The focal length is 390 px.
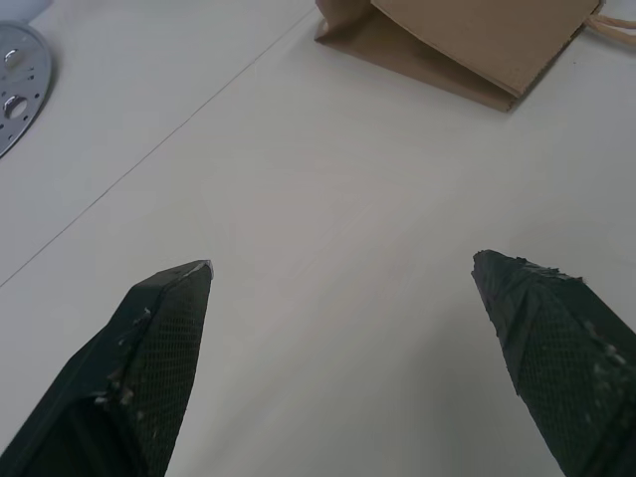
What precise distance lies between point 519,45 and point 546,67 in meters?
0.018

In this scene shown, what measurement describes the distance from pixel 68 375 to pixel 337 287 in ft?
0.410

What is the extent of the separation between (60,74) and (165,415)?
1.251 ft

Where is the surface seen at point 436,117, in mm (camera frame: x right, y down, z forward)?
(60, -61, 197)

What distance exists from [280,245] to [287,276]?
1.8 centimetres

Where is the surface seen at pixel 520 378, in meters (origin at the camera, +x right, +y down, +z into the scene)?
(0.042, 0.029, 0.081)

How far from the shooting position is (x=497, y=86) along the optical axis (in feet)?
0.625

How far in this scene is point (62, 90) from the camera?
33.2 cm

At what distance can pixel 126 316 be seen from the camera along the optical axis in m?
0.067

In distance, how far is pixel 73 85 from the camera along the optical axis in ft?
1.080

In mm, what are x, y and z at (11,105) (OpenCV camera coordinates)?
(-271, -118, 343)

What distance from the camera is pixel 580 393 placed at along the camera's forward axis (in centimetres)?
6.3

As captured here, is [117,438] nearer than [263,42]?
Yes

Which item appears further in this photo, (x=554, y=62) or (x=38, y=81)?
(x=38, y=81)

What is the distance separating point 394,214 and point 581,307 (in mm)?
119

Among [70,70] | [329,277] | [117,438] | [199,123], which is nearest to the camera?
[117,438]

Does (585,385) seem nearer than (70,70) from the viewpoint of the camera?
Yes

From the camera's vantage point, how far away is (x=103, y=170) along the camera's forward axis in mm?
271

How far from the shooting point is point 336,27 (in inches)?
9.77

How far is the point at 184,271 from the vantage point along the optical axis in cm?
8.6

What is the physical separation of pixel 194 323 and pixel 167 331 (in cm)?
1.6

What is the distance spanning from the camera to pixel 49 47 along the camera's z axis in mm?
368

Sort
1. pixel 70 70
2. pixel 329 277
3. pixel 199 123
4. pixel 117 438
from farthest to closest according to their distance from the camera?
1. pixel 70 70
2. pixel 199 123
3. pixel 329 277
4. pixel 117 438
